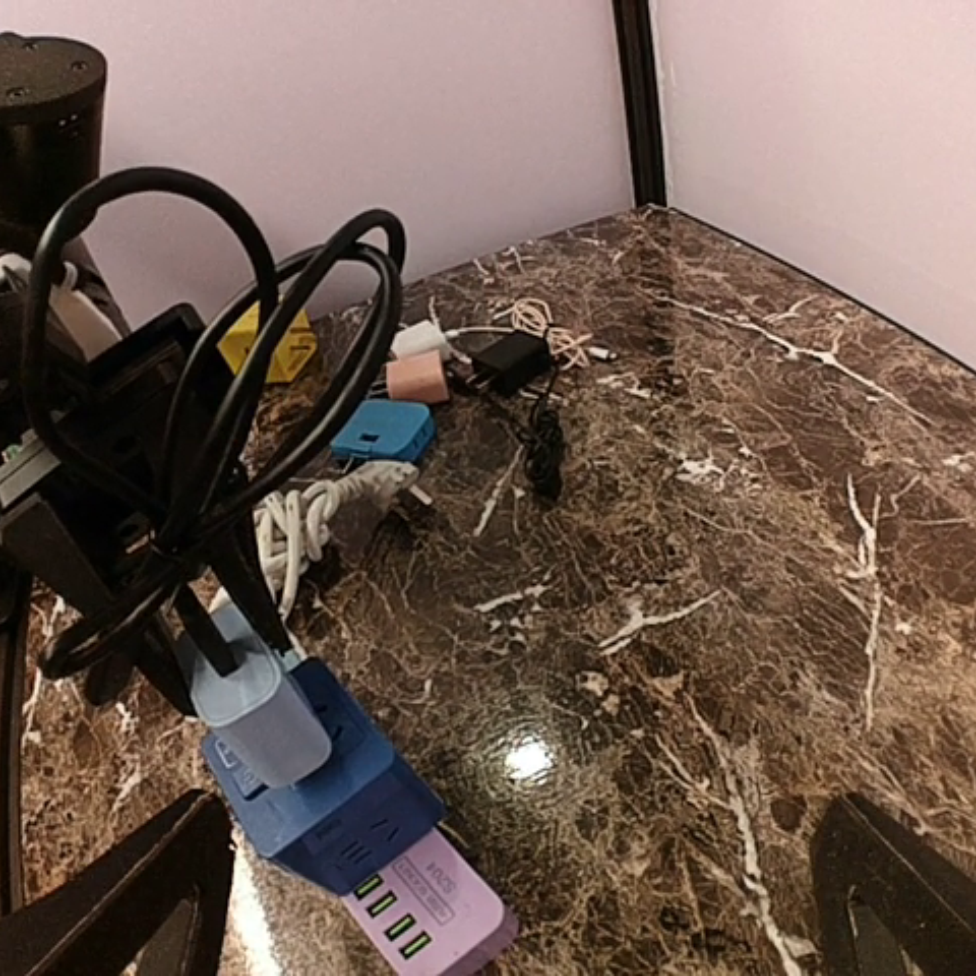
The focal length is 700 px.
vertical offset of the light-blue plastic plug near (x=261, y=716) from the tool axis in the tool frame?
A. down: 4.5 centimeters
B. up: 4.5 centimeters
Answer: A
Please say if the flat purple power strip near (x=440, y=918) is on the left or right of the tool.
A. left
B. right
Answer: A
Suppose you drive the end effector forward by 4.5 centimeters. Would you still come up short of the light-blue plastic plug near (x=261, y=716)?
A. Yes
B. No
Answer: A
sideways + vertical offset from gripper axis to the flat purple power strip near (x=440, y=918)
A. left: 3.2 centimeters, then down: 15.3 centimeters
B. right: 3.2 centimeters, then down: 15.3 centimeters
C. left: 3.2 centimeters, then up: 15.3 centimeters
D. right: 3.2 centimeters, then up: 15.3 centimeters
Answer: A
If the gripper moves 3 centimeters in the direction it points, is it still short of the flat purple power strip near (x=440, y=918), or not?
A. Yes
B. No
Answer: A
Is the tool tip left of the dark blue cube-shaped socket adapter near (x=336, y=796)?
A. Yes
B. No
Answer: B
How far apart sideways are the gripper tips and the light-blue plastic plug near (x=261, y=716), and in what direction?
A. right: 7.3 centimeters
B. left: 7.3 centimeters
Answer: B
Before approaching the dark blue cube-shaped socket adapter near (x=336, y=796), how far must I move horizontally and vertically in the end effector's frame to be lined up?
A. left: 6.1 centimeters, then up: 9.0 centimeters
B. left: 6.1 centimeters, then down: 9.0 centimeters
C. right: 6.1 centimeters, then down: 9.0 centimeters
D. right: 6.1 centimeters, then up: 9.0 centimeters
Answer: B
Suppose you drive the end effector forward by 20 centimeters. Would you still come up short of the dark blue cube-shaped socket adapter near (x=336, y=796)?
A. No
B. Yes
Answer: A
